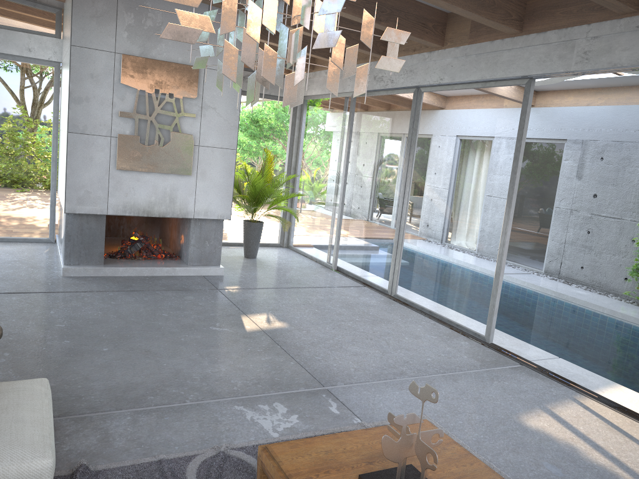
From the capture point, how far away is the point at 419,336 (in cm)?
584

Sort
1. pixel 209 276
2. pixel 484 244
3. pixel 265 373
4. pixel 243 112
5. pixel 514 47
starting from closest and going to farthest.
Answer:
pixel 265 373 < pixel 514 47 < pixel 484 244 < pixel 209 276 < pixel 243 112

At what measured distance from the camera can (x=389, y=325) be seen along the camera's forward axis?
20.1 ft

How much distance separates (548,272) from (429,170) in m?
4.65

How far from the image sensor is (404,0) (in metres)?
6.01

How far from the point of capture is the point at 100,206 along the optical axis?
6688mm

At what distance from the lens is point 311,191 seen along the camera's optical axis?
9433 mm

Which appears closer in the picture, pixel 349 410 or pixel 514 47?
pixel 349 410

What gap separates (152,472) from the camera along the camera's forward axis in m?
2.98

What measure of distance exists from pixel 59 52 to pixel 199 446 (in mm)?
6855

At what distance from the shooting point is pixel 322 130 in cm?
914

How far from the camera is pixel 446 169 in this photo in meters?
6.51

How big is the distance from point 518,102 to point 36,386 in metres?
4.88

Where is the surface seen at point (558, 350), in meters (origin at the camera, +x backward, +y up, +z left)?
(-6.09, -1.22, -2.62)

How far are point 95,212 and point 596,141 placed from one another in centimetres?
798

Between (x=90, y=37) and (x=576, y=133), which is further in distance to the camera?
(x=576, y=133)

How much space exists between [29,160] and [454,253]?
6239 millimetres

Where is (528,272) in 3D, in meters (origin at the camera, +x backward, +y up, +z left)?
(-10.24, -0.62, -3.88)

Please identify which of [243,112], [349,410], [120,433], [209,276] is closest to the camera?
[120,433]

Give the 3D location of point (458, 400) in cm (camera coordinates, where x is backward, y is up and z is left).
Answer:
(-434, -127, -109)

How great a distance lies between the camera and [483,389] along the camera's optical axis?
4.62 metres

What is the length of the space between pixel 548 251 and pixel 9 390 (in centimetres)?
927

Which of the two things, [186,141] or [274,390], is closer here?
[274,390]
